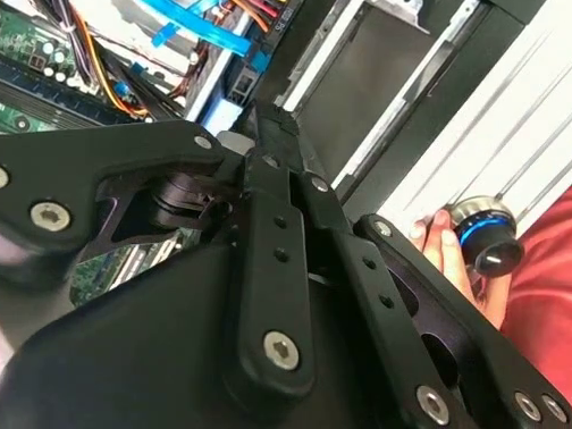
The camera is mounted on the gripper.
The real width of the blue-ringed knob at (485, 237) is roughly 5 cm.
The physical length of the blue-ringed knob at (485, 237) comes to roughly 8 cm.
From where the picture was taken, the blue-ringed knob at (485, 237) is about 42 cm away.
